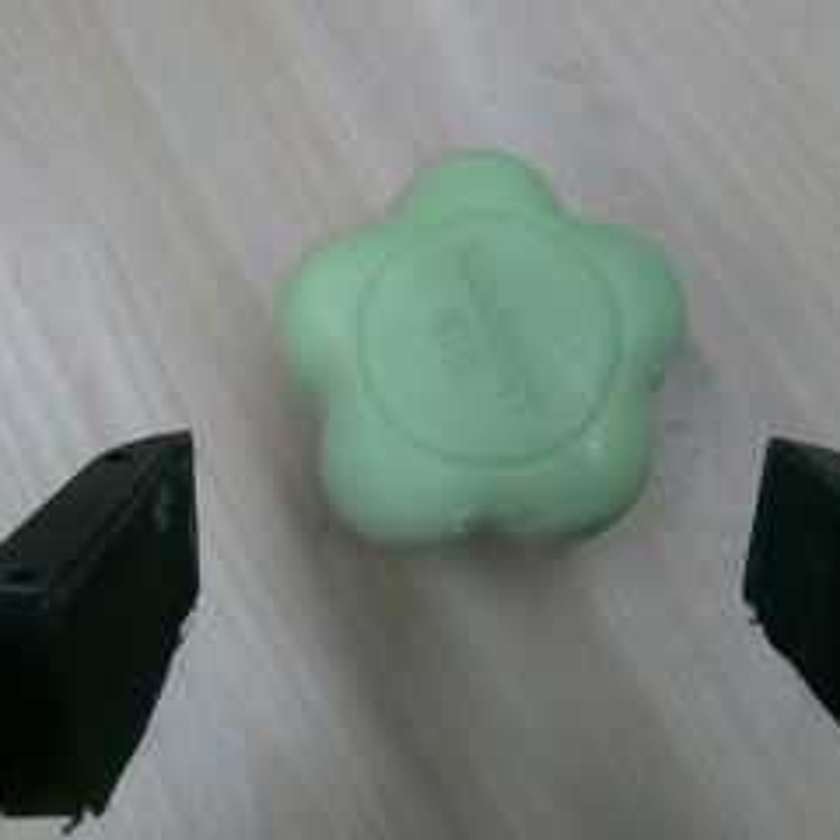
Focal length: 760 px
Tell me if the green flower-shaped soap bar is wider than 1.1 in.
Yes

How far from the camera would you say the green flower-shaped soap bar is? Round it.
About 4 in from the camera.

